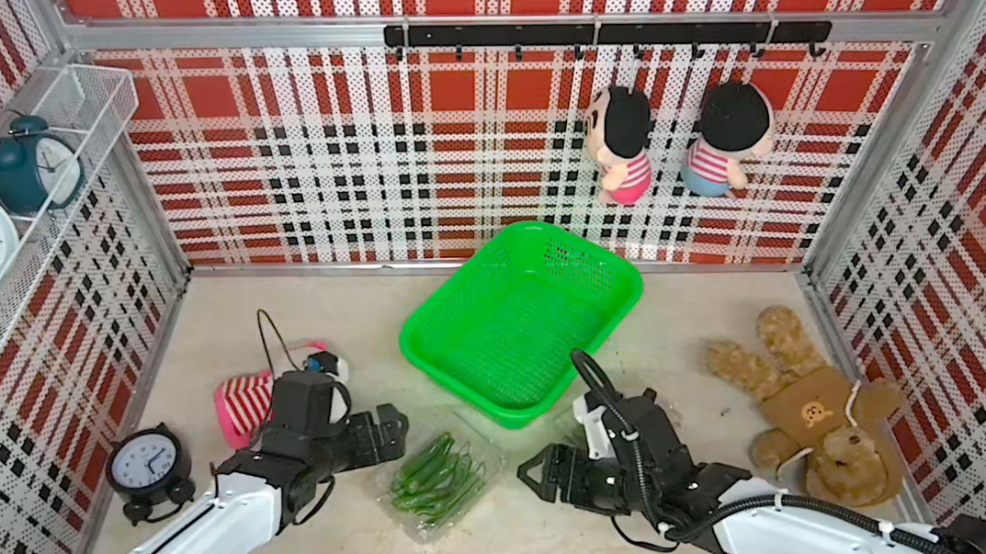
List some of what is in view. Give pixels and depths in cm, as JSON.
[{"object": "teal alarm clock", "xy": [32, 169], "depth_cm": 72.3}, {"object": "brown teddy bear plush", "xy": [843, 431], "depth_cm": 89.9}, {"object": "small black alarm clock", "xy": [149, 470], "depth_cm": 95.4}, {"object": "green plastic basket", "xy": [513, 332], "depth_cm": 113.9}, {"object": "hanging doll pink striped", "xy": [617, 128], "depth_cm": 96.5}, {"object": "hanging doll blue pants", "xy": [736, 119], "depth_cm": 93.8}]
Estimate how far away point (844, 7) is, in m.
0.91
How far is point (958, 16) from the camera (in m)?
0.88
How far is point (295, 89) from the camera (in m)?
1.01
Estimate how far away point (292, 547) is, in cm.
90.5
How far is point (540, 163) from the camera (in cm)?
113.4
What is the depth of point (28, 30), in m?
0.87
